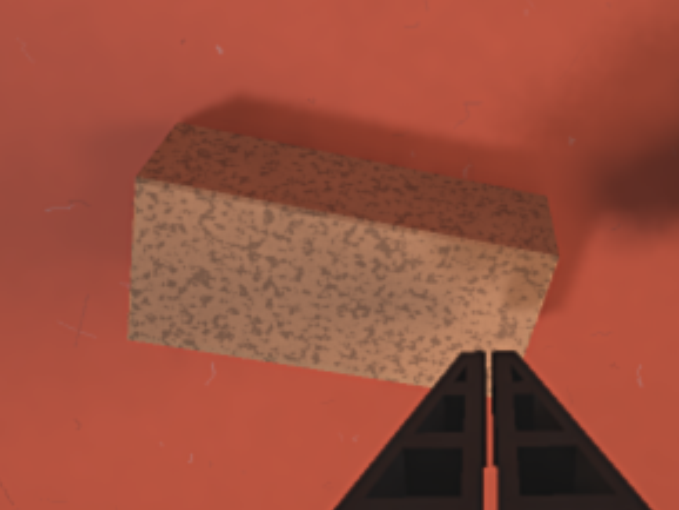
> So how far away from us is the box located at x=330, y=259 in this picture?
16.5 centimetres
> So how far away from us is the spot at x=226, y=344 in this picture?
18.2 centimetres
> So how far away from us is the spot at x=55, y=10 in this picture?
16.9 centimetres
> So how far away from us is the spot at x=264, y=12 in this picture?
16.2 centimetres
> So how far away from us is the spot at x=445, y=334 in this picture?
17.3 centimetres
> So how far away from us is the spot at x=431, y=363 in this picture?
17.8 centimetres
